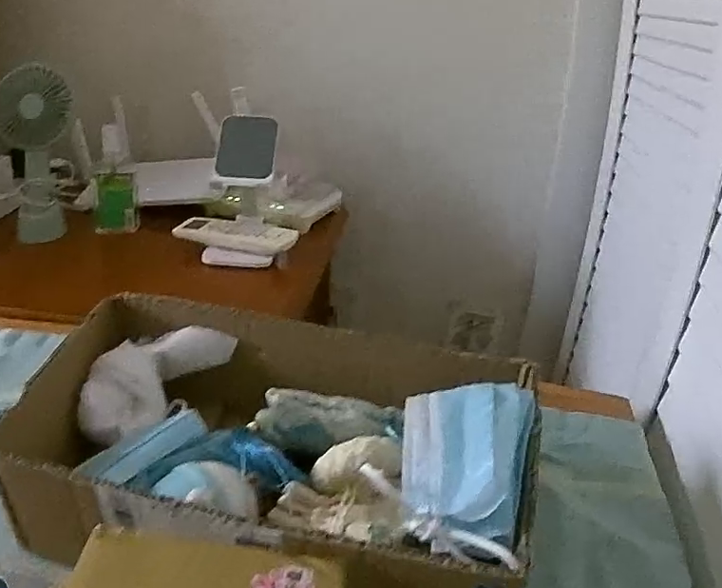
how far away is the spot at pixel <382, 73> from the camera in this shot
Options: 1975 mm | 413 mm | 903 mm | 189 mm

903 mm

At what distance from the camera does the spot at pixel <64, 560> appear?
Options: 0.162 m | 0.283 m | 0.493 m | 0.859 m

0.283 m

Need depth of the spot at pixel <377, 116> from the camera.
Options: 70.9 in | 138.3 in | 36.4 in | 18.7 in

36.4 in

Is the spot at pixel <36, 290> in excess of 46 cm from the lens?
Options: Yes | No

Yes

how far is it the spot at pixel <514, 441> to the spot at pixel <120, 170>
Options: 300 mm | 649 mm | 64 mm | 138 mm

649 mm

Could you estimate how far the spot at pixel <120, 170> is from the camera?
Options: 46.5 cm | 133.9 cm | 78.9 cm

78.9 cm

